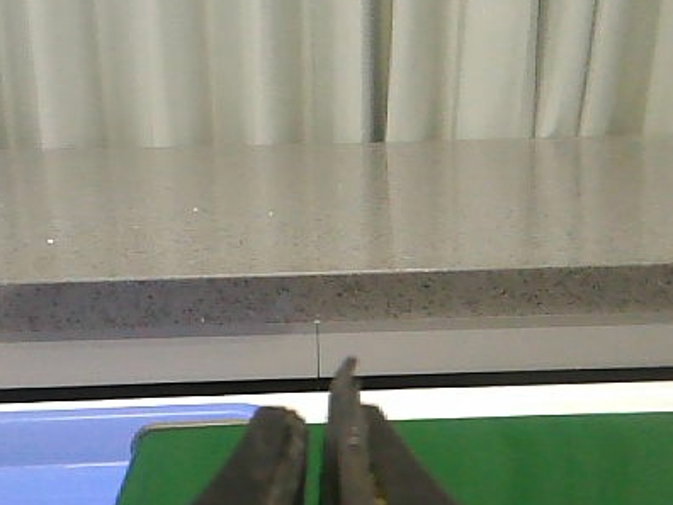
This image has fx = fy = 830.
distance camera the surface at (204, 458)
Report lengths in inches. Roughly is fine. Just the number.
16
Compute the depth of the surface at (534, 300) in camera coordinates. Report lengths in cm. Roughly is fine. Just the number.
61
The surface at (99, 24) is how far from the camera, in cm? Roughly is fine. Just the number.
112
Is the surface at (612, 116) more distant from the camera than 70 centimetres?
Yes
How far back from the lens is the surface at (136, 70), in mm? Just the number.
1146
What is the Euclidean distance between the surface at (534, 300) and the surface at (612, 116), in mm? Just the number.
673
